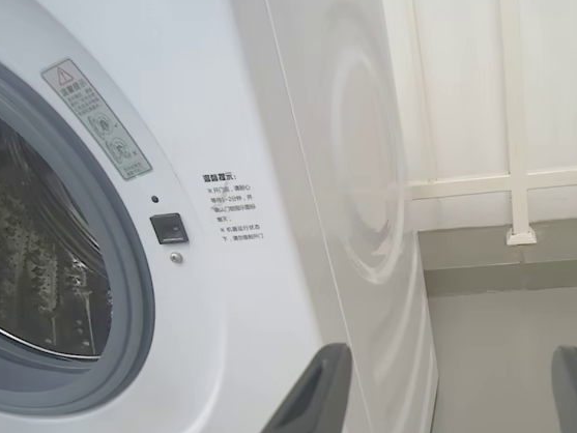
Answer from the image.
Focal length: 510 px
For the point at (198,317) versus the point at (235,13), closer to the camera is the point at (235,13).
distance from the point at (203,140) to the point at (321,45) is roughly 6.0 inches
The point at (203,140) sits 13.9 inches from the camera.
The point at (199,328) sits 16.9 inches from the camera.
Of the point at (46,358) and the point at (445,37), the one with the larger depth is the point at (445,37).
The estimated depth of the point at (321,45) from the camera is 17.5 inches.
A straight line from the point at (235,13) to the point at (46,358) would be 17.3 inches long.
